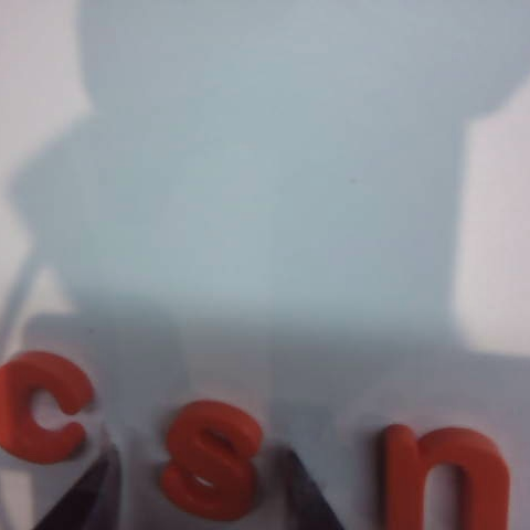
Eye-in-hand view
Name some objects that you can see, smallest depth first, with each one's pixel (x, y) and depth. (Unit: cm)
1. red letter n: [409, 459]; 9.4 cm
2. red letter s: [210, 474]; 10.3 cm

